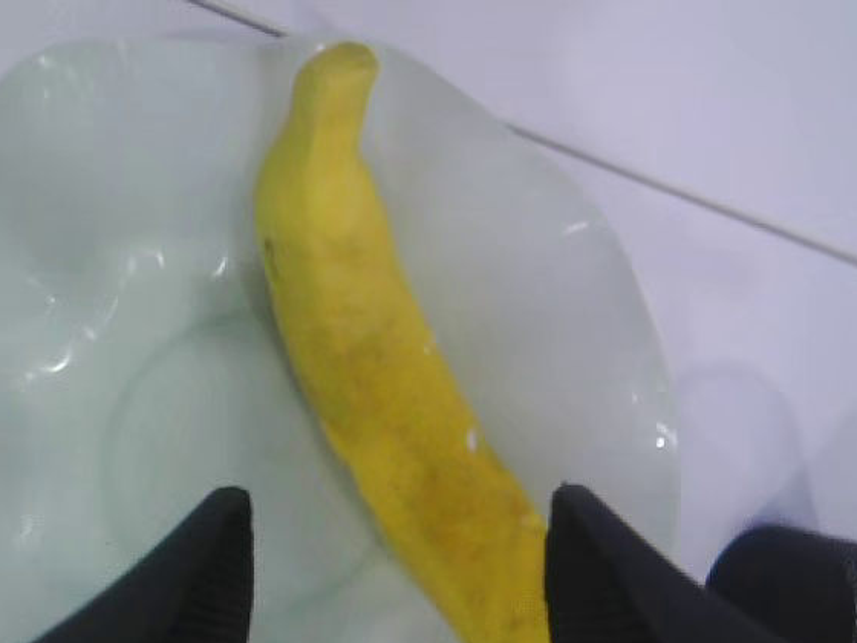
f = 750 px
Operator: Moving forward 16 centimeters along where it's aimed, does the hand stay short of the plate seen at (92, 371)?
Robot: no
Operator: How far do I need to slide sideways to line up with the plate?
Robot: Something like 7.9 centimeters to the left.
